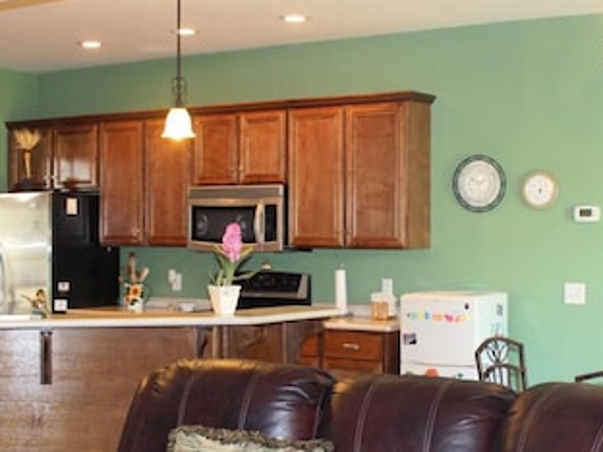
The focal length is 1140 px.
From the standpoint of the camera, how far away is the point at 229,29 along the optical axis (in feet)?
23.6

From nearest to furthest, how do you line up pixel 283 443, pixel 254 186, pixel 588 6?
pixel 283 443, pixel 588 6, pixel 254 186

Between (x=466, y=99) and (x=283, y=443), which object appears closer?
(x=283, y=443)

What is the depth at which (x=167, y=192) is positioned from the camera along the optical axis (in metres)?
8.01

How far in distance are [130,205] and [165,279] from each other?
0.65m

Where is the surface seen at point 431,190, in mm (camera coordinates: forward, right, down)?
(7216, 827, -226)

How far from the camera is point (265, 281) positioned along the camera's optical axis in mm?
7836

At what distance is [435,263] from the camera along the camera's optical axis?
283 inches

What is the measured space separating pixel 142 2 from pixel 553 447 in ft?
13.6

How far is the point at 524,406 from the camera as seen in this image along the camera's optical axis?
3.11 m

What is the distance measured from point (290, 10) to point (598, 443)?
4.23 meters

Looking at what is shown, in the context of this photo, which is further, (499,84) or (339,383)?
(499,84)

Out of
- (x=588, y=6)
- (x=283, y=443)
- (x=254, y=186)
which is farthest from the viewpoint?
(x=254, y=186)

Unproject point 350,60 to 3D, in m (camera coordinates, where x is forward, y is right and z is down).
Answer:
(7.52, 0.32, -1.09)

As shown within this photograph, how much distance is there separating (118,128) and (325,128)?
1732 millimetres

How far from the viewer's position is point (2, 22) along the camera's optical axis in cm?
686

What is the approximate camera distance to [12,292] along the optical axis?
7.94 m

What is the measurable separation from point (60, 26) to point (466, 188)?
2.69 metres

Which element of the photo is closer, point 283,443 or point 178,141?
point 283,443

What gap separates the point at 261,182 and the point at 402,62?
1207 mm

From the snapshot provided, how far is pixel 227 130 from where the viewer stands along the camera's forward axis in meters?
7.71

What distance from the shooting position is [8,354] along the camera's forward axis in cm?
488

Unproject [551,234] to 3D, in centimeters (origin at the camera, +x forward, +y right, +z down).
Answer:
(676, 149, 5)
